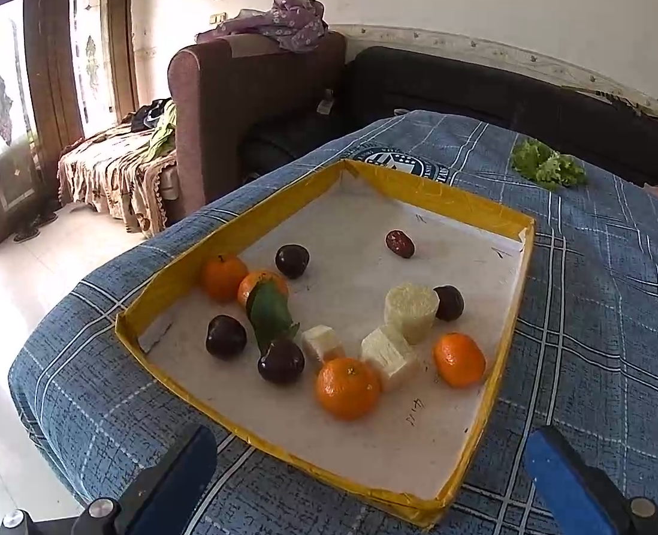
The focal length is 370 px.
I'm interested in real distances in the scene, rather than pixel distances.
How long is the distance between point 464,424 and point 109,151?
7.488 ft

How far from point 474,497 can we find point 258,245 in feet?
0.877

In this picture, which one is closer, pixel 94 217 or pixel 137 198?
pixel 137 198

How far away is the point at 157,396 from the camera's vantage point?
205 millimetres

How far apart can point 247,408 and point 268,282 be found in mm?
84

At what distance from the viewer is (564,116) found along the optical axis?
1.236 metres

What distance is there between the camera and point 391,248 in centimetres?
33.6

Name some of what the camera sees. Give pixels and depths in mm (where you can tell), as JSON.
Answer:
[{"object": "shallow yellow-rimmed cardboard tray", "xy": [307, 459]}, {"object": "round orange tangerines", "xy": [348, 388], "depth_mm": 190}]

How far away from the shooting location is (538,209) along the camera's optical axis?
432 mm

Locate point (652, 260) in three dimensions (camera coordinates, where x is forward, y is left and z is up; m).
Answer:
(0.357, -0.431, 0.029)

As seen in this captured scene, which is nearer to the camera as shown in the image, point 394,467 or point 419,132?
point 394,467

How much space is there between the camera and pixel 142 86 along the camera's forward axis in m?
2.727

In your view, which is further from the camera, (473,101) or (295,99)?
(295,99)

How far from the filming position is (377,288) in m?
0.298

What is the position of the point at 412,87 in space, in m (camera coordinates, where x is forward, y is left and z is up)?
(1.524, -0.355, 0.841)

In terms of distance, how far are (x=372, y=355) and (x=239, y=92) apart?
54.12 inches

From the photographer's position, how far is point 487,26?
1371mm

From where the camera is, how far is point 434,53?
158.2 centimetres
